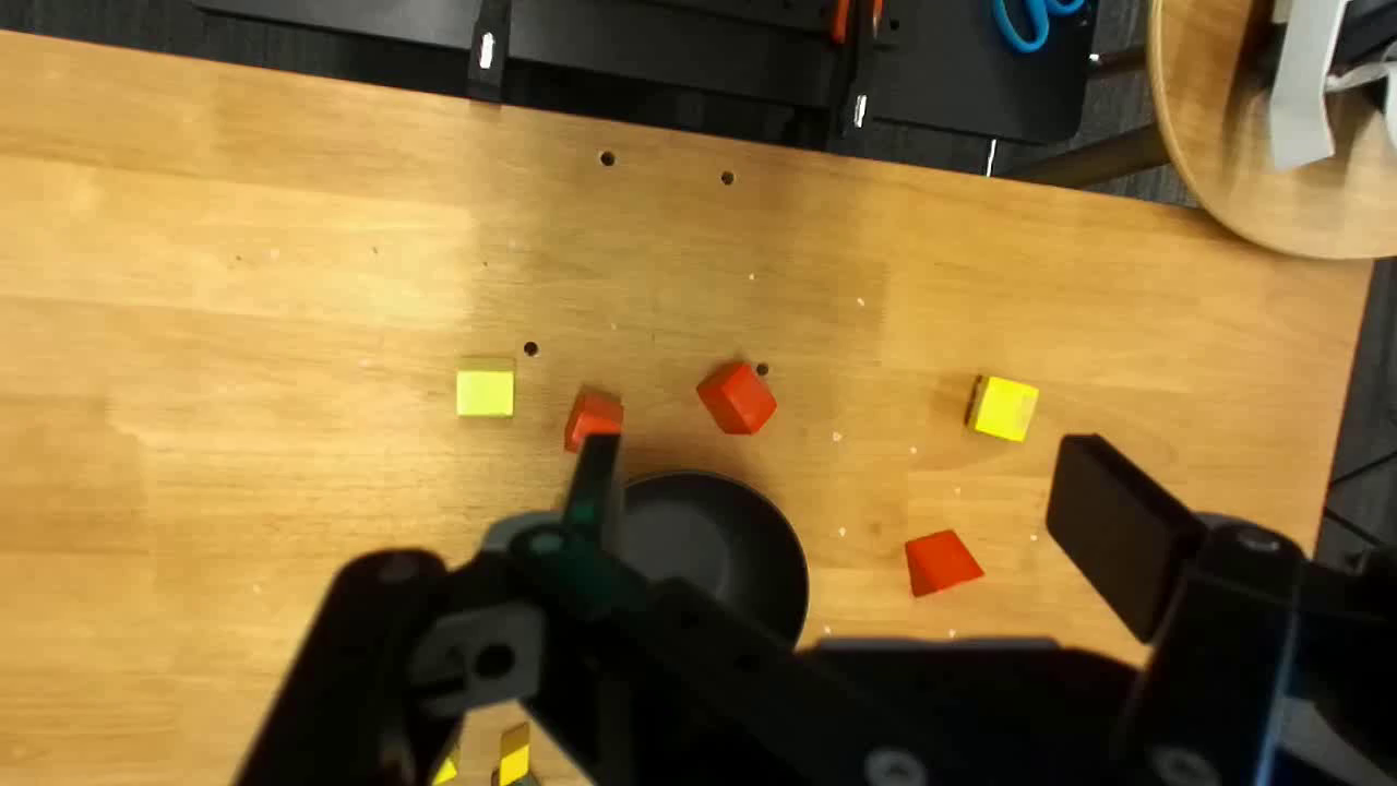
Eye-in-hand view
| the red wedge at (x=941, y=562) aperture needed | 4.7 centimetres |
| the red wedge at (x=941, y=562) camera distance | 58.8 centimetres |
